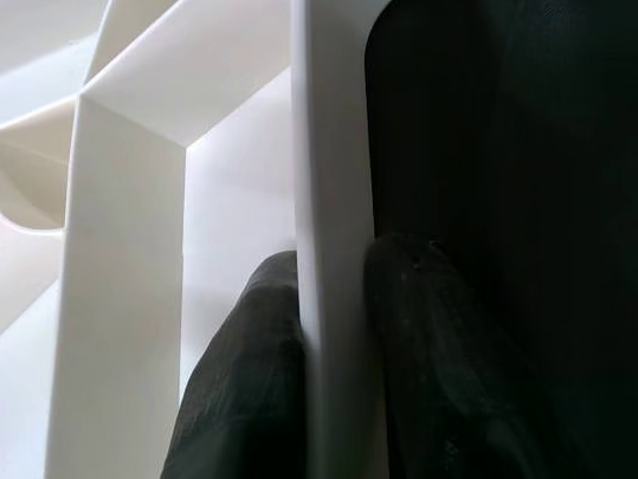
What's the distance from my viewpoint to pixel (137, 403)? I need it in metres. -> 0.110 meters
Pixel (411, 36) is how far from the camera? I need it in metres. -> 0.116 meters
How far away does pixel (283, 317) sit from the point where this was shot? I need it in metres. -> 0.071 meters
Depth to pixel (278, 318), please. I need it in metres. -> 0.070 meters
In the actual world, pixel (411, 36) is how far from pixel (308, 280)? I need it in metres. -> 0.075 meters
